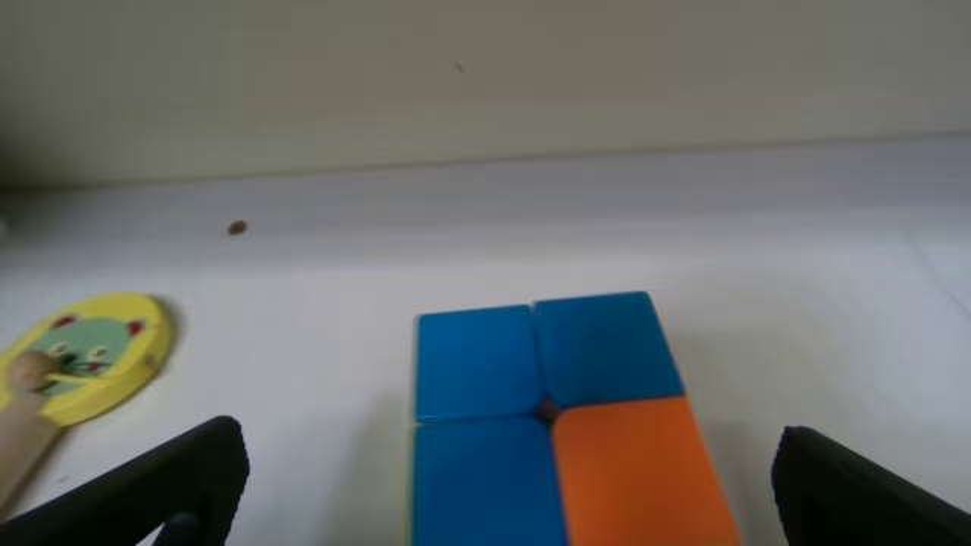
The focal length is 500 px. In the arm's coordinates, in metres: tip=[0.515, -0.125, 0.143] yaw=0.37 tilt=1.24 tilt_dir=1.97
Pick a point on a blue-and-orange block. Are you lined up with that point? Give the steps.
Blue-and-orange block: pixel (554, 417)
Going straight down, the gripper lands at: (484, 453)
Error right in the picture ≈ 0.013 m
Error up in the picture ≈ 0.003 m
Picture right, in the arm's axes = (cos(yaw), sin(yaw)) = (cos(0.37), sin(0.37)) = (0.932, 0.362)
Picture up, in the arm's axes = (-sin(yaw), cos(yaw)) = (-0.362, 0.932)
Move = error right * picture right + error up * picture up = 0.013 * (0.932, 0.362) + 0.003 * (-0.362, 0.932) = (0.011, 0.008) m
New position = tip + move = (0.515, -0.125) + (0.011, 0.008) = (0.526, -0.117) m
Length of the move = sqrt(0.011^2 + 0.008^2) = 0.014 m
Lined up (within 0.02 m)? 0.014 < 0.02, so yes
